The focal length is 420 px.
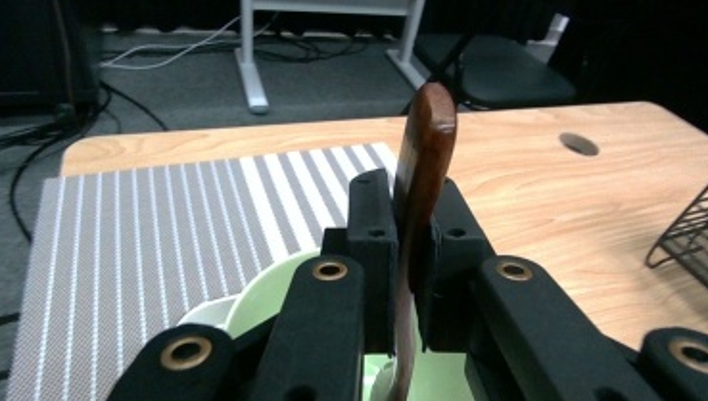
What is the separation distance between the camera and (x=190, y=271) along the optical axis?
0.955 ft

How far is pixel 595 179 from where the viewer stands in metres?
0.462

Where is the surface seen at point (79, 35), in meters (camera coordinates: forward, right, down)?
(1.210, -0.803, -0.483)

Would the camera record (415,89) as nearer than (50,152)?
No

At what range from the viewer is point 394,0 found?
71.84 inches

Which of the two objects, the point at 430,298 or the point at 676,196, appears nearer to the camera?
the point at 430,298

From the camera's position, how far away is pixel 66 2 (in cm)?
114.7

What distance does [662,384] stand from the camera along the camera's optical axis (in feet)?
0.174

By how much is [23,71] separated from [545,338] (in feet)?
5.161

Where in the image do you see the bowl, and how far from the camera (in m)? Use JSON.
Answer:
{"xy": [269, 294], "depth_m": 0.219}

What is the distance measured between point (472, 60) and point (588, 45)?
0.307 meters

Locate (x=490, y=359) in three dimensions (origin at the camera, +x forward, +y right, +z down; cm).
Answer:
(7.2, 2.4, 2.8)

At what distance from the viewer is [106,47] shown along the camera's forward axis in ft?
5.758

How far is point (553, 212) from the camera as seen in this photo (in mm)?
405

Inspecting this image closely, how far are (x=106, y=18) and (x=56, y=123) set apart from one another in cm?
79.4

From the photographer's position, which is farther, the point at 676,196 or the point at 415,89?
the point at 415,89

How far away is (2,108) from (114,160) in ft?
4.146

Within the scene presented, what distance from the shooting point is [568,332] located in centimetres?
5.7

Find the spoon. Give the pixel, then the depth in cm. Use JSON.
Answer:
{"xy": [423, 171], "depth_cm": 7.7}
